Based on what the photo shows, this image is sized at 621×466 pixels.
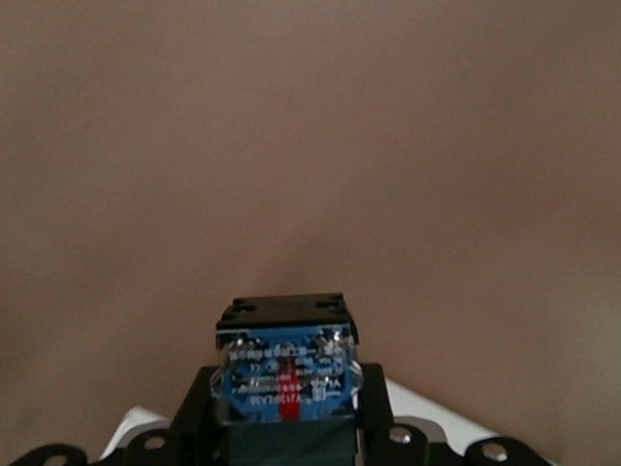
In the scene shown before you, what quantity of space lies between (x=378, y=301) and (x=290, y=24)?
11.55 inches

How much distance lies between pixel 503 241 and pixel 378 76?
0.222 m

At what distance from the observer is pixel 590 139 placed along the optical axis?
0.544m

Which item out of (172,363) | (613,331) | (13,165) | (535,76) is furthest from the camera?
(613,331)

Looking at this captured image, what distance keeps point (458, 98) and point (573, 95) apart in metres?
0.125

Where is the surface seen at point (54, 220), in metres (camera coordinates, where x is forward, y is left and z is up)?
(0.505, 0.241, 0.012)

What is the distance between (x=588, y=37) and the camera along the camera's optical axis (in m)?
0.513

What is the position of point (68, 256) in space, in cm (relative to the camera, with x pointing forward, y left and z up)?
(51.6, 23.2, -2.2)

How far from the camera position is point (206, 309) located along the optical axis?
1.797 ft

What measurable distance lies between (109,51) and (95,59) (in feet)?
0.047

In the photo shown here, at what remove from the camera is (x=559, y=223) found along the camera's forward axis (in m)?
0.567

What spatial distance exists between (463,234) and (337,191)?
0.472ft

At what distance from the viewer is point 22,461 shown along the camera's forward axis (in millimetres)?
113

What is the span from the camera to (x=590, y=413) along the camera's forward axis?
2.111ft

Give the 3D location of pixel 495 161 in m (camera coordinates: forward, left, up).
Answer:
(0.538, -0.190, 0.074)

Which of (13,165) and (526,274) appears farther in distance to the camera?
(526,274)

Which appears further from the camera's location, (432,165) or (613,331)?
(613,331)

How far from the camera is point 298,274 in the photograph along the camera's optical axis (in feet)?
1.800

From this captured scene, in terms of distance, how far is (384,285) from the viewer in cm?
56.3

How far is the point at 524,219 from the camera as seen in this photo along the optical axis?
560mm

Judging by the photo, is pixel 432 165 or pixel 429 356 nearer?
pixel 432 165

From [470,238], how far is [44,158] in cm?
42.5

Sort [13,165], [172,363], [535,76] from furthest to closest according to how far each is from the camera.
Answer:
[172,363] → [535,76] → [13,165]
